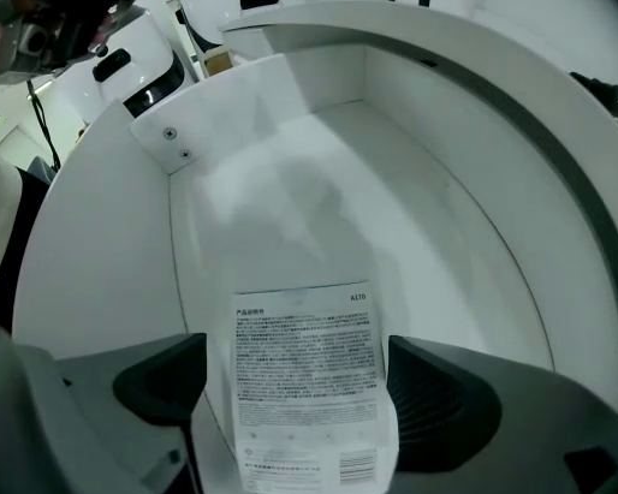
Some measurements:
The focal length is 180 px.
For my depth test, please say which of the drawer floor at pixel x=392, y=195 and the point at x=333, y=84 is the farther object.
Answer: the point at x=333, y=84
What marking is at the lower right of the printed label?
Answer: There is a barcode printed there.
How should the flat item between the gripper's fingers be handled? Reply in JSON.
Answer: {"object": "flat item between the fingers", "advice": "Grip it gently by its sides and avoid crushing or bending it."}
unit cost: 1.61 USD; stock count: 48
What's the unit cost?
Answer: The unit cost is 1.61 USD.
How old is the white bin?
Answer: Can't tell from the photo.
